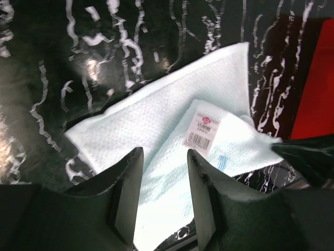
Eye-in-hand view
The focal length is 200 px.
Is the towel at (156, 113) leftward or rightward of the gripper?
left
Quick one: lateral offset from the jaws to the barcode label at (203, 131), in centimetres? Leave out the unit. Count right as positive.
4.4
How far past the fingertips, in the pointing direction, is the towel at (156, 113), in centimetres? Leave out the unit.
7.6
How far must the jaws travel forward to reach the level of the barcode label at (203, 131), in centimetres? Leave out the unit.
7.1
